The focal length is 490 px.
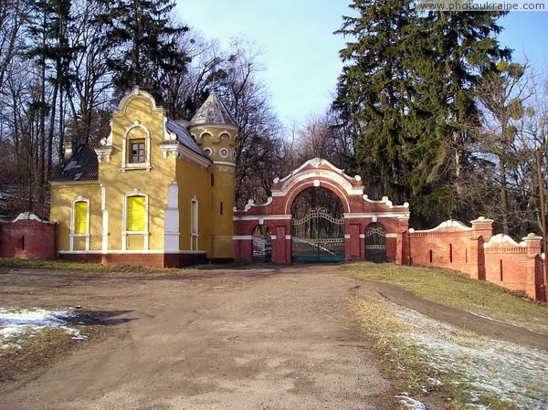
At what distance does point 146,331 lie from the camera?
10.1m

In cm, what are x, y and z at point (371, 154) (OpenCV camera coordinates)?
(676, -349, 3419)

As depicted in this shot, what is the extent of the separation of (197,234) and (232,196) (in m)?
4.14

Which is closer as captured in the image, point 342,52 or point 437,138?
point 437,138

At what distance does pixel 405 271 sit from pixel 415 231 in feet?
16.4

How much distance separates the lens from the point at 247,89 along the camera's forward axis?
42.5 metres

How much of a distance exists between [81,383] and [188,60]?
35.7 meters

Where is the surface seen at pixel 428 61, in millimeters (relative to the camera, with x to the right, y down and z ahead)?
(9729, -9011, 30906)

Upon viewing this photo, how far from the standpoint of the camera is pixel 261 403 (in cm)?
588

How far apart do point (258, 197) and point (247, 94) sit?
14188mm

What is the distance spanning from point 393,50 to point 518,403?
30678 mm

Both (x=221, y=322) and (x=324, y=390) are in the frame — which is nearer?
(x=324, y=390)

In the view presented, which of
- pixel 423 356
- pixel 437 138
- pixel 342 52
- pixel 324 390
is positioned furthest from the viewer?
pixel 342 52

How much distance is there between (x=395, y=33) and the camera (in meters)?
33.8

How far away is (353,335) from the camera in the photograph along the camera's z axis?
957 cm

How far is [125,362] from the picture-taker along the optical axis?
25.7 feet

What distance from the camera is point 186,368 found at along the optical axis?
7355mm

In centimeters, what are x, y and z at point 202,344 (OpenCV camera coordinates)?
(-129, 251, 884)

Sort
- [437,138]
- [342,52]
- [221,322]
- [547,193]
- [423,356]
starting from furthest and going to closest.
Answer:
[342,52] → [437,138] → [547,193] → [221,322] → [423,356]

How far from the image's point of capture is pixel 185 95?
41469 mm

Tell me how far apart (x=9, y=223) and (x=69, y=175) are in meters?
3.90

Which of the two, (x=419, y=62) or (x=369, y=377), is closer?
(x=369, y=377)

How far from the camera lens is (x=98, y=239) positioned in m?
25.5
